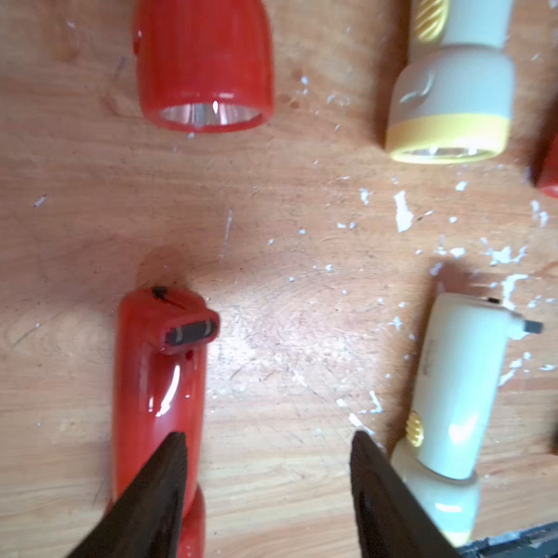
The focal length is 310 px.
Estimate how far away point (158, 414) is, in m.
0.12
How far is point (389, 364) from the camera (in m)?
0.18
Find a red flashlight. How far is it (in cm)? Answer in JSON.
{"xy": [202, 43], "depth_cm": 9.3}
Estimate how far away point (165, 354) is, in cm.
11.2
